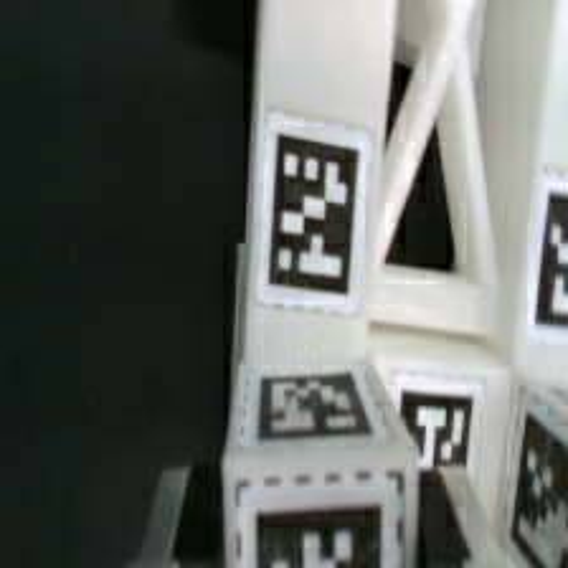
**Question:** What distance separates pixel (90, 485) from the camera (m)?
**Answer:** 0.20 metres.

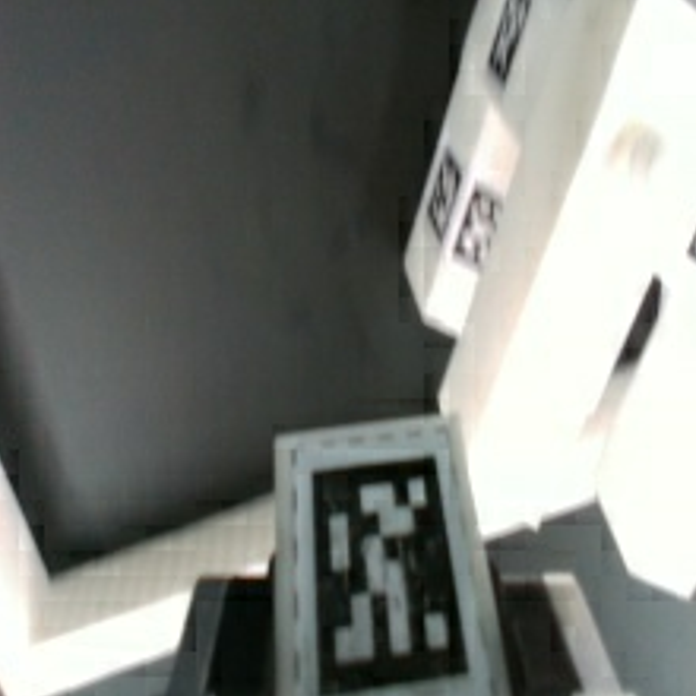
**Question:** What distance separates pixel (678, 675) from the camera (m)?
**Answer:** 0.37 metres.

